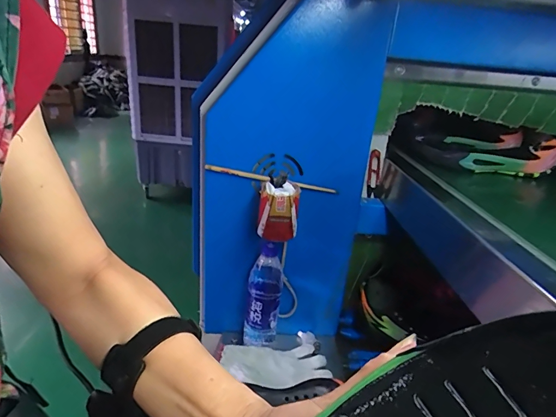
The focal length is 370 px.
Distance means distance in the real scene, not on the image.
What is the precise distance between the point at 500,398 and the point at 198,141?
1.927 feet

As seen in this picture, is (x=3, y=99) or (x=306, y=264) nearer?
(x=3, y=99)

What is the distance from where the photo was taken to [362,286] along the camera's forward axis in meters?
0.836

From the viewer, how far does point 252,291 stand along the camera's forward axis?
2.253 ft

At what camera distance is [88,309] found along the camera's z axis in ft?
1.025

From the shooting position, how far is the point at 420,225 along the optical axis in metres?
0.535

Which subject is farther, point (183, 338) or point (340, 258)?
point (340, 258)

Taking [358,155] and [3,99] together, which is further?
[358,155]

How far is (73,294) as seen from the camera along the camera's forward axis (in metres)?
0.318

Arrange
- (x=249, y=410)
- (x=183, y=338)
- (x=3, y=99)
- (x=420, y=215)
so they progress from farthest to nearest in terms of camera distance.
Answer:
(x=420, y=215)
(x=183, y=338)
(x=249, y=410)
(x=3, y=99)

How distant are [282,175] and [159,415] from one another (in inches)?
17.21

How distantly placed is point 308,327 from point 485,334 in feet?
2.023

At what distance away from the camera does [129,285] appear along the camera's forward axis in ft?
1.076

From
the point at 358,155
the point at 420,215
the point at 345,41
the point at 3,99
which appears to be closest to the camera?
the point at 3,99

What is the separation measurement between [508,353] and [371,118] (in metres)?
0.510

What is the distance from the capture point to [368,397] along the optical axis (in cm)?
20.1

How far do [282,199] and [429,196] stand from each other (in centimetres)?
21.5

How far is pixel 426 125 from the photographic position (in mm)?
873

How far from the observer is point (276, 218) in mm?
605

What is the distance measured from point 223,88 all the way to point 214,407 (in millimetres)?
522

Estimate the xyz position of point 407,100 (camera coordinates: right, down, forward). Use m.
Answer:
(0.230, -0.192, 0.662)

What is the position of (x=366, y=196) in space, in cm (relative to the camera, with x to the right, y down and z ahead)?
(17.2, -2.4, 72.1)

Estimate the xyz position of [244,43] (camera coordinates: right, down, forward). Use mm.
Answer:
(-59, -293, 666)
